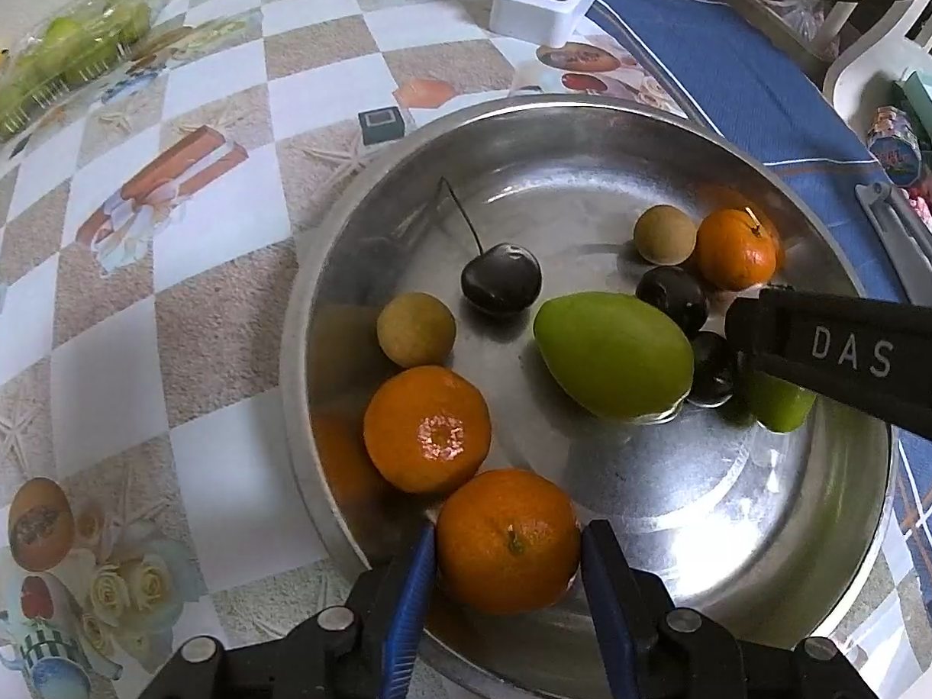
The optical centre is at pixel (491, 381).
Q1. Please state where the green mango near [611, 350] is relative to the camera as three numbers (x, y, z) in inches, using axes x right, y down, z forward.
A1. (1.2, -0.7, 5.3)

